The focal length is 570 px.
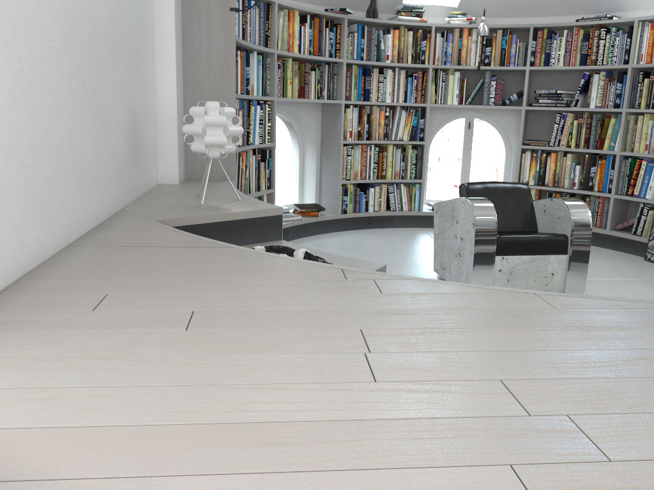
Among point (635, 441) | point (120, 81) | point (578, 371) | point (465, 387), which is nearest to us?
point (635, 441)

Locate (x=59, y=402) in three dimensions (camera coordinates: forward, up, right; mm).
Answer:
(961, -297, -454)

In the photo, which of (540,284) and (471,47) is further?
(471,47)

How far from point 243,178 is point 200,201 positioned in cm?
141

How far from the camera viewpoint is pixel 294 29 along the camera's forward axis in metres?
4.89

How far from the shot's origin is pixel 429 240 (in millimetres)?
5411

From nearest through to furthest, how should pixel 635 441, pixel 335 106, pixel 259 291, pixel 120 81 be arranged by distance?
pixel 635 441, pixel 259 291, pixel 120 81, pixel 335 106

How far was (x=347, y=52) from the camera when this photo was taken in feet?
17.7

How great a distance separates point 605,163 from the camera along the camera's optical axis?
5243 millimetres

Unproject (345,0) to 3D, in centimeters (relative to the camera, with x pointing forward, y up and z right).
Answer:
(547, 220, 18)

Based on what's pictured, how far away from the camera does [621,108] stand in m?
5.05

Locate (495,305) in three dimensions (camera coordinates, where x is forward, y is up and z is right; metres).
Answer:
(1.52, -0.21, 0.45)

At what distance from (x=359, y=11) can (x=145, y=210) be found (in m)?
3.83

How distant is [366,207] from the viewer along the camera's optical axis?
5.82m

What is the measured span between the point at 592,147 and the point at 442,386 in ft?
16.2

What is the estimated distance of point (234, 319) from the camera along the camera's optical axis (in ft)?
4.46

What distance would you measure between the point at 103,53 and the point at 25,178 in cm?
97

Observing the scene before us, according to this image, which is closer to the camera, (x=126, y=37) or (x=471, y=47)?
(x=126, y=37)

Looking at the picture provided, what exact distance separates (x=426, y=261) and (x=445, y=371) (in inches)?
140

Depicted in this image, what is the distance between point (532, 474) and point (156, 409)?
0.60 metres

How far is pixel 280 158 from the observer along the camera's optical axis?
26739 millimetres

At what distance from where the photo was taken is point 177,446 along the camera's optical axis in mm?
849

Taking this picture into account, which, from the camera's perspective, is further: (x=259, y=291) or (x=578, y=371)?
(x=259, y=291)
